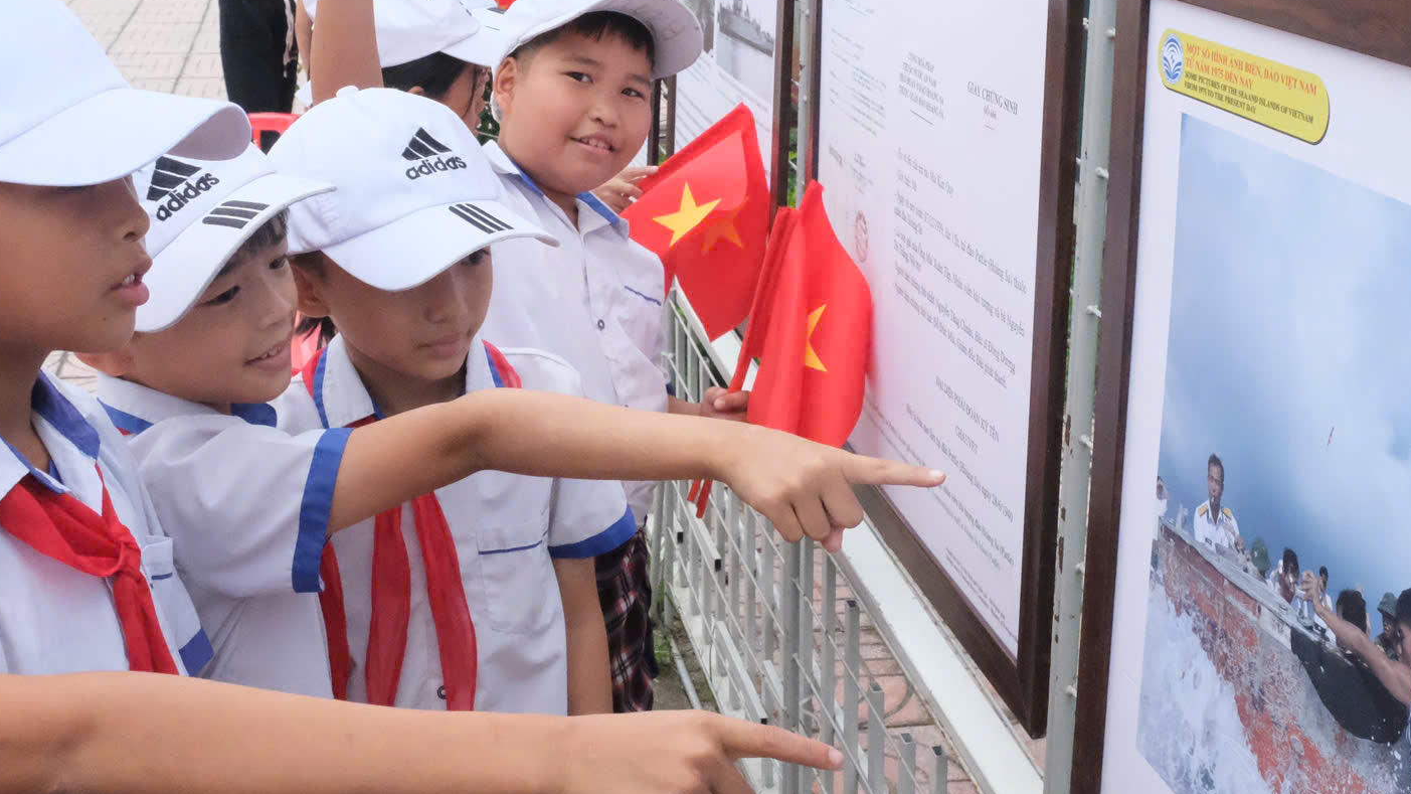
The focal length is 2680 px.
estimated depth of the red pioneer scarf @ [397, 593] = 182 centimeters
